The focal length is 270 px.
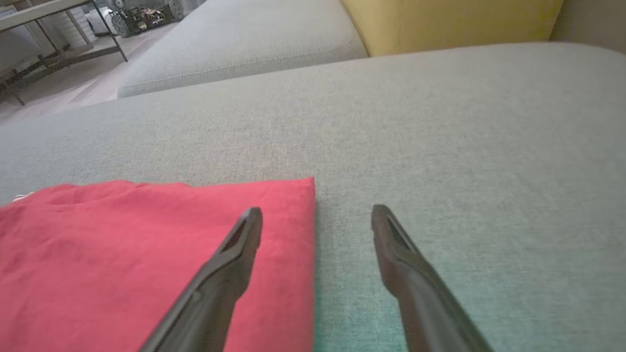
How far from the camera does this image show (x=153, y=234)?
15.5cm

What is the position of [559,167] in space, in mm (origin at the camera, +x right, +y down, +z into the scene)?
(162, -6, 176)

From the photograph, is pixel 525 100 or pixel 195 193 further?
pixel 525 100

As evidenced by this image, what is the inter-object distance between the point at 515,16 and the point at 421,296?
576mm

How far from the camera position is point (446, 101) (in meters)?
0.25

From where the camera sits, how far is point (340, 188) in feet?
0.60

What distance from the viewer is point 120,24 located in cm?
267.0

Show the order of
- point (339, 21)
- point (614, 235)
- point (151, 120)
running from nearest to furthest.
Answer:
point (614, 235)
point (151, 120)
point (339, 21)

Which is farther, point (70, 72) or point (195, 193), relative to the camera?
point (70, 72)

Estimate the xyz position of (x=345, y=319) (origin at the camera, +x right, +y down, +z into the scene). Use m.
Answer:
(0.016, 0.070, 0.129)

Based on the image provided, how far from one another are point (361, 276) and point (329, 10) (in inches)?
29.00

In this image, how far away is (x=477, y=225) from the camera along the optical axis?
0.15 m

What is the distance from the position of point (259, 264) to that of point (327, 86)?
0.23 meters

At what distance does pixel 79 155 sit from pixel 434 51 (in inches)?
17.45

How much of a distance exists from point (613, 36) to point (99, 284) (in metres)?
0.67

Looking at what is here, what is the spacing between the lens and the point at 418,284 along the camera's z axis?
0.07 m

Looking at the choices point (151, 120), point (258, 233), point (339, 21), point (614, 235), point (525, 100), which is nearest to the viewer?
point (258, 233)

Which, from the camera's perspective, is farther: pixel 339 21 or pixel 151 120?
pixel 339 21

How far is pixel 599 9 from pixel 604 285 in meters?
0.51

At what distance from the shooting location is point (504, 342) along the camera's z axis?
11.4cm

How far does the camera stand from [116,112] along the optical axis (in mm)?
350

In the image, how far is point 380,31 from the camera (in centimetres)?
53.3

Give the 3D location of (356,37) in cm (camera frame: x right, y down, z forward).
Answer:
(9.2, -29.1, 59.4)
